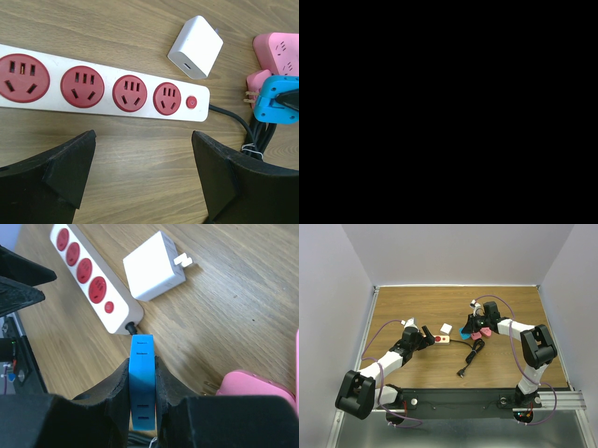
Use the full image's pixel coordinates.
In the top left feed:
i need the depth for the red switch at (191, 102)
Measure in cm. 22.0
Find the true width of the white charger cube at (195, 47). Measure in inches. 2.2
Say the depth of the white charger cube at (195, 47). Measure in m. 0.217
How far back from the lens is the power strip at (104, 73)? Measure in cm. 16.8
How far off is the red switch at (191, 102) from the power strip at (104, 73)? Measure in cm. 10.8
